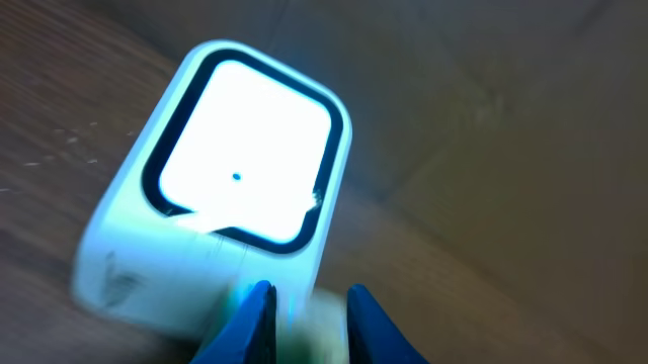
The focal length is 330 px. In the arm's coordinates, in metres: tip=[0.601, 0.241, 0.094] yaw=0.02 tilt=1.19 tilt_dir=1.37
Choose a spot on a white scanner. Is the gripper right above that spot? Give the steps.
White scanner: pixel (210, 221)
Going straight down, the gripper lands at: (226, 362)
Offset right in the picture ≈ -0.032 m
Offset up in the picture ≈ 0.035 m
Picture right, in the arm's axes = (cos(yaw), sin(yaw)) = (cos(0.02), sin(0.02)) = (1.000, 0.020)
Picture up, in the arm's axes = (-sin(yaw), cos(yaw)) = (-0.020, 1.000)
Move = offset right * picture right + offset up * picture up = -0.032 * (1.000, 0.020) + 0.035 * (-0.020, 1.000) = (-0.033, 0.034) m
Target = tip + move = (0.601, 0.241) + (-0.033, 0.034) = (0.568, 0.275) m
Distance to move = sqrt((-0.033)^2 + 0.034^2) = 0.047 m
Lined up (within 0.02 m)? 0.047 >= 0.02, so no
